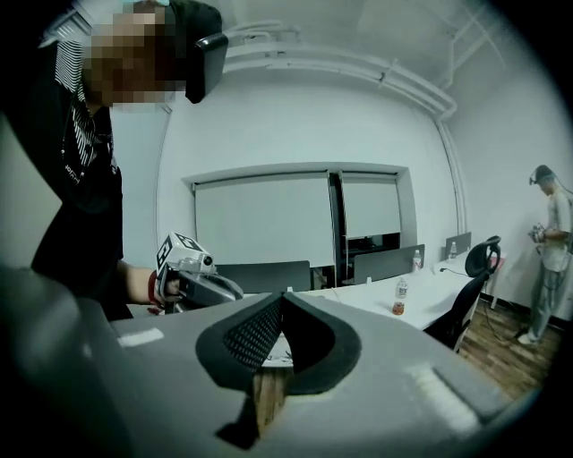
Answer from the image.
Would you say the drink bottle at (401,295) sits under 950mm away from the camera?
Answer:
Yes.
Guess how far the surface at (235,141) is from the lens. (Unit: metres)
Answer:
1.01m.
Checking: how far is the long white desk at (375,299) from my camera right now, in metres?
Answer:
0.72m.
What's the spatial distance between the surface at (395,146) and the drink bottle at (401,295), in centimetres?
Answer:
135cm.
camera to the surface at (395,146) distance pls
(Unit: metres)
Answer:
1.00m.
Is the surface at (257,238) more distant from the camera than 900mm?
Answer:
Yes.
